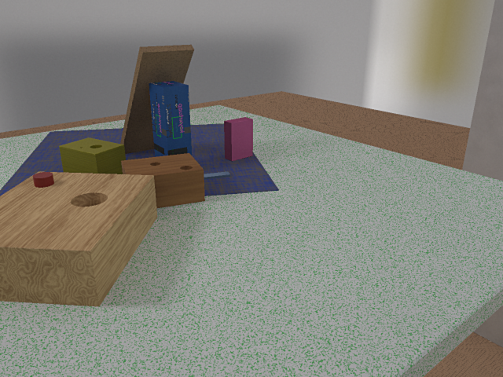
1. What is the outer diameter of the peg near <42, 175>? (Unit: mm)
21
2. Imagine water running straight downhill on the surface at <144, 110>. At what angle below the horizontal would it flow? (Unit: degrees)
53
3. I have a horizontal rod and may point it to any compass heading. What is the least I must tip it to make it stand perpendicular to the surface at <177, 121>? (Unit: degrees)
0
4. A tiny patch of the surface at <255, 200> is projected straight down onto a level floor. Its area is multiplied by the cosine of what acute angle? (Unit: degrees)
0
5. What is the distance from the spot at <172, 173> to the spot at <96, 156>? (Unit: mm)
141
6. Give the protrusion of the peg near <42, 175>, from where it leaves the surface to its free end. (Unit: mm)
11
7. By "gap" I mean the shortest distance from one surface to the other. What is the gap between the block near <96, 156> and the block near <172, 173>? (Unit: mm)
47
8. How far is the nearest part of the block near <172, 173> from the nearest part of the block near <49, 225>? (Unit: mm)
8
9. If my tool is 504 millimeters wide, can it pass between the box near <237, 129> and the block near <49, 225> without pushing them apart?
No
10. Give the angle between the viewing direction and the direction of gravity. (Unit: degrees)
68
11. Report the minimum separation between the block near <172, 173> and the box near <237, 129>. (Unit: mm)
114
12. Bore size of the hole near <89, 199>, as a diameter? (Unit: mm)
37
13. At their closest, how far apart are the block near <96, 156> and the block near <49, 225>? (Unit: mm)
92
